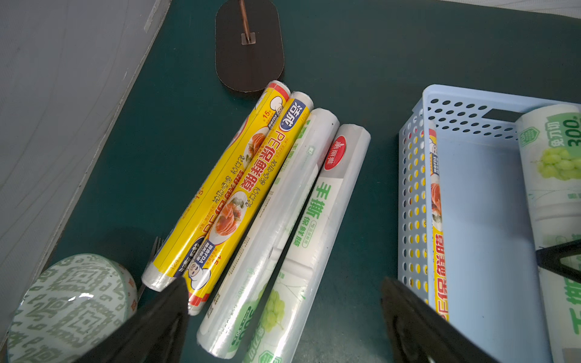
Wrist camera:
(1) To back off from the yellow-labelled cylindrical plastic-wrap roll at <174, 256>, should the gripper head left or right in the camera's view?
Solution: right
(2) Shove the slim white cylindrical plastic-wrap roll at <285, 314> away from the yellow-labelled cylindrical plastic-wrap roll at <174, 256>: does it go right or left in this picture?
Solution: right
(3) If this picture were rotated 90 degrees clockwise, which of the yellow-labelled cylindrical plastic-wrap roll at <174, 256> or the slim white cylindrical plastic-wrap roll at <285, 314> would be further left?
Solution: the slim white cylindrical plastic-wrap roll
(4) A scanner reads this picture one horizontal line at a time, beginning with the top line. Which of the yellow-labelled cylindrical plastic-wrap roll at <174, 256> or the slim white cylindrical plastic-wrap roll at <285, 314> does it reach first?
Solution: the yellow-labelled cylindrical plastic-wrap roll
